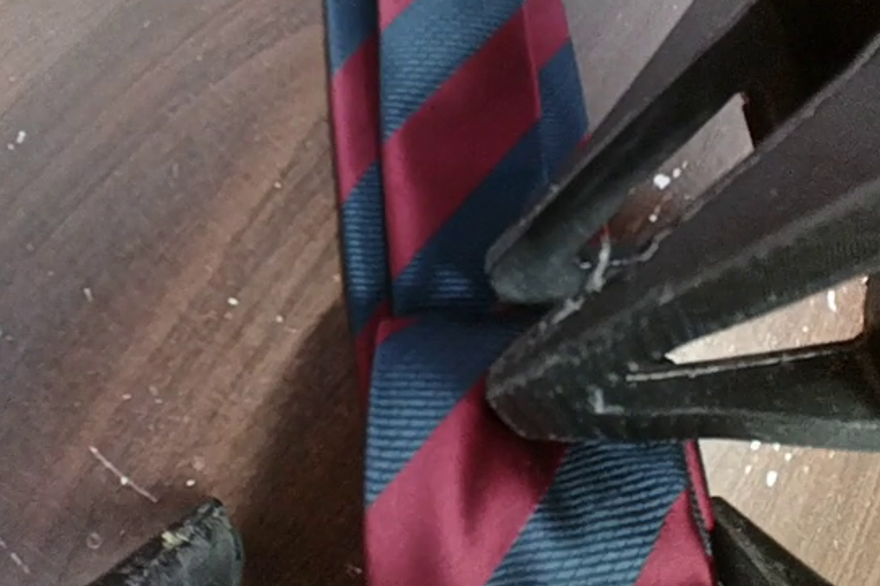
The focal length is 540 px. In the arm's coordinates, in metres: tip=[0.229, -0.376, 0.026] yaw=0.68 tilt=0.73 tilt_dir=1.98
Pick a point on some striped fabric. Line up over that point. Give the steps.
Striped fabric: at (495, 531)
Going straight down, the gripper lands at: (460, 535)
Gap right in the image ≈ 0.001 m
Gap up in the image ≈ 0.006 m
Image right, in the arm's axes = (cos(yaw), sin(yaw)) = (cos(0.68), sin(0.68)) = (0.778, 0.629)
Image up, in the arm's axes = (-sin(yaw), cos(yaw)) = (-0.629, 0.778)
Move = gap right × image right + gap up × image up = 0.001 × (0.778, 0.629) + 0.006 × (-0.629, 0.778) = (-0.003, 0.005) m
Goal = tip + move = (0.229, -0.376) + (-0.003, 0.005) = (0.226, -0.371) m
Distance to move = √((-0.003)² + 0.005²) = 0.006 m
Already lined up (within 0.02 m)? 0.006 < 0.02, so yes
